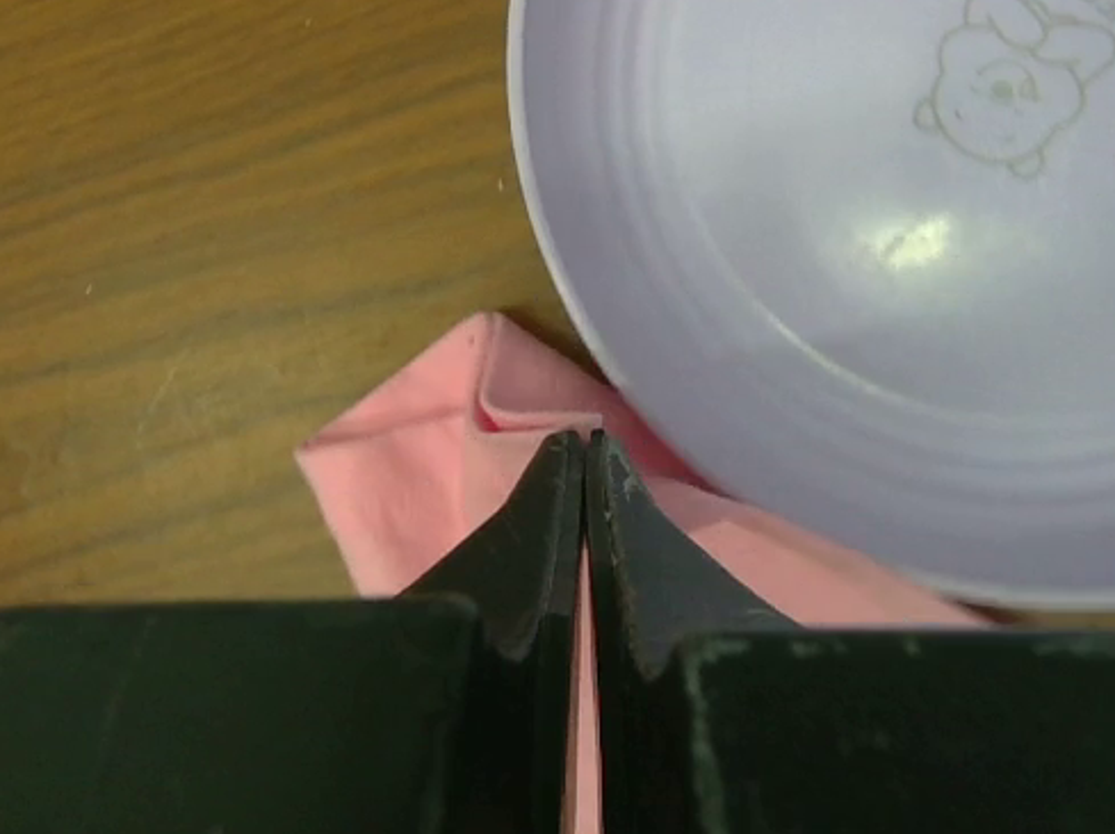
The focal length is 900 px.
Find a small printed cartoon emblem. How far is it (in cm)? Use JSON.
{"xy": [1022, 62], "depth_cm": 17.7}
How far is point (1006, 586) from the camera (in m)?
0.164
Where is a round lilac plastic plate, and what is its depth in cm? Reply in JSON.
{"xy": [906, 96], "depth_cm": 18.1}
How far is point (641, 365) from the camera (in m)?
0.173
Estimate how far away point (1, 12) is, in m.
0.211
